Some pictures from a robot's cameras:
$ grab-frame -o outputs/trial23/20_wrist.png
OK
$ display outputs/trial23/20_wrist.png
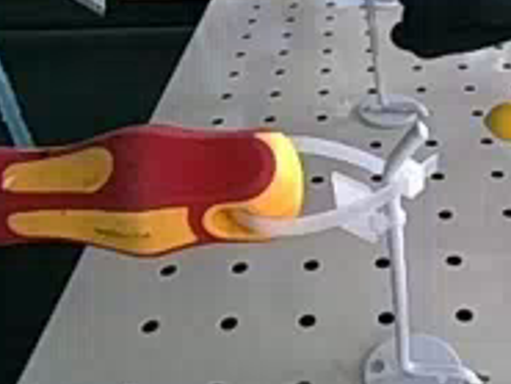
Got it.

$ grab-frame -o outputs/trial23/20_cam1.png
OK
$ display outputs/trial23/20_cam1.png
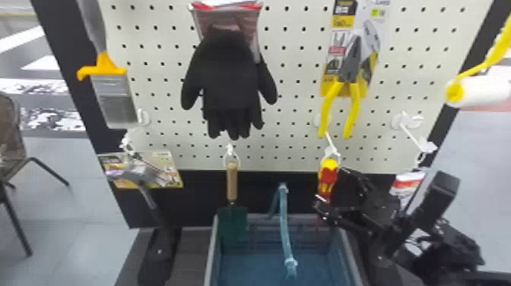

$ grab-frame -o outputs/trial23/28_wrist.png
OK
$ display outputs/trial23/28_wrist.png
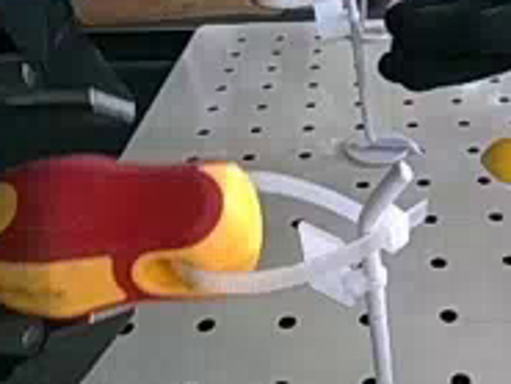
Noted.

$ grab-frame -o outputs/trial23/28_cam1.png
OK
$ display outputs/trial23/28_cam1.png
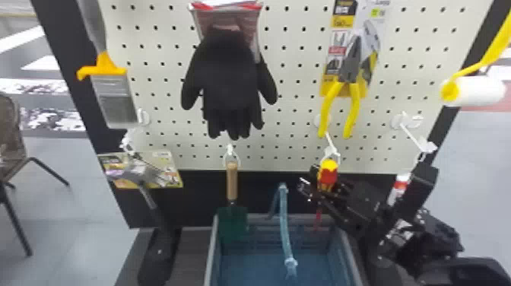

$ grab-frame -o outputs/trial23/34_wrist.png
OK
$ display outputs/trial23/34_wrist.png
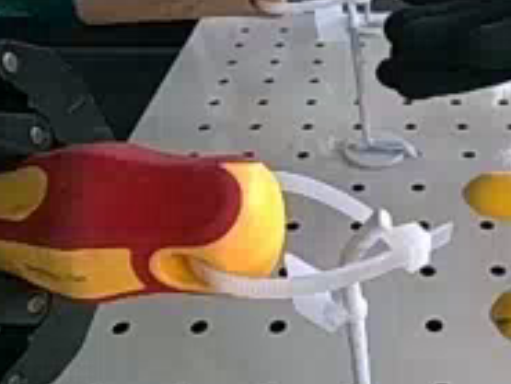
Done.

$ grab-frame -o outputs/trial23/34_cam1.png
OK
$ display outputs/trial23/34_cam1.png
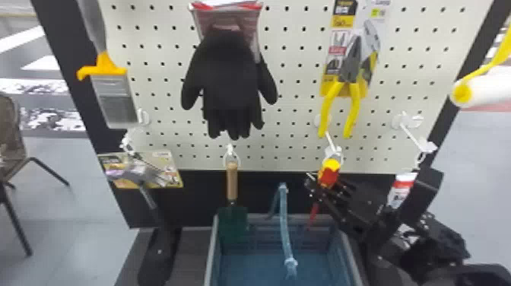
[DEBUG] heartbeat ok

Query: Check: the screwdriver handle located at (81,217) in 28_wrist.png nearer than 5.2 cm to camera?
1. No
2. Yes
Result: 1. No
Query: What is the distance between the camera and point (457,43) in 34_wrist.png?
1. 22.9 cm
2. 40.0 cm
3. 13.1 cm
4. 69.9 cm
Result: 1. 22.9 cm
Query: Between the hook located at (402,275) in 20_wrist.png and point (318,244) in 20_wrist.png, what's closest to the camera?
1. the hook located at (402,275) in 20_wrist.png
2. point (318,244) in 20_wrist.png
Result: 1. the hook located at (402,275) in 20_wrist.png
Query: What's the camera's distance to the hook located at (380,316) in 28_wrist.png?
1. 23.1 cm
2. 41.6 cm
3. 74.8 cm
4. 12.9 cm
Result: 4. 12.9 cm
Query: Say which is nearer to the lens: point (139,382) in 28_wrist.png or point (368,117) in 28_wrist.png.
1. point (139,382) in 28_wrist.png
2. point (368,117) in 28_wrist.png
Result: 1. point (139,382) in 28_wrist.png
